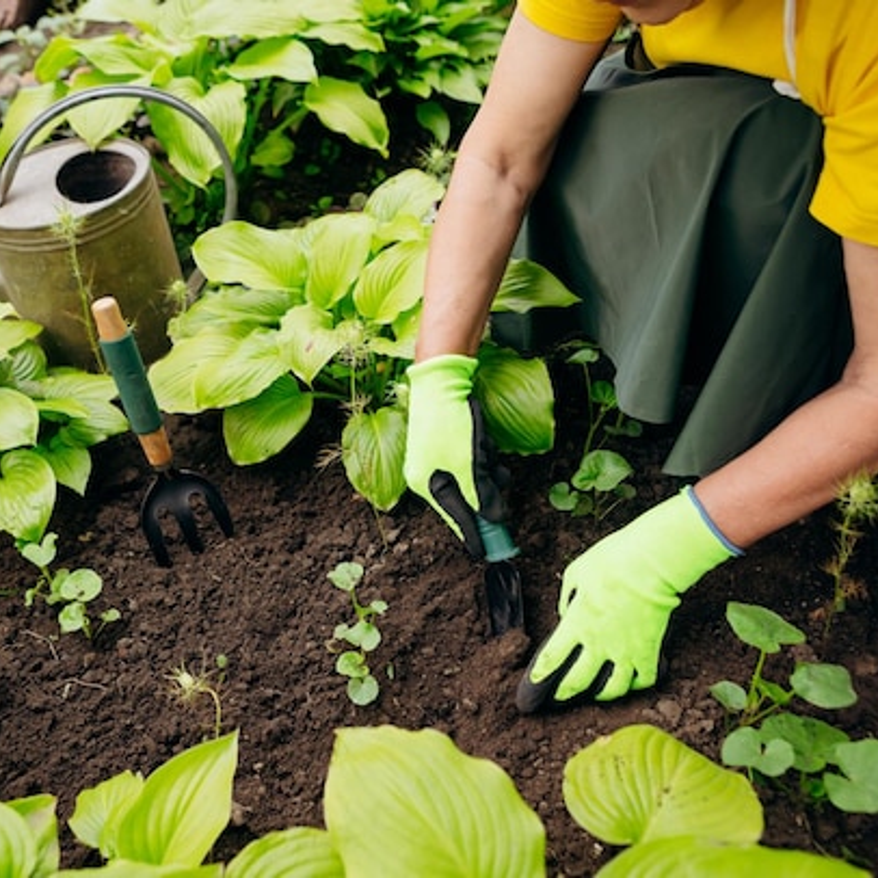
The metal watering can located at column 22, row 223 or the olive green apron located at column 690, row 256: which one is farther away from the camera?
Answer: The metal watering can
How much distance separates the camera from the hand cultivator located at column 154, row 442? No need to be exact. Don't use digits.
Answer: One hundred twelve centimetres
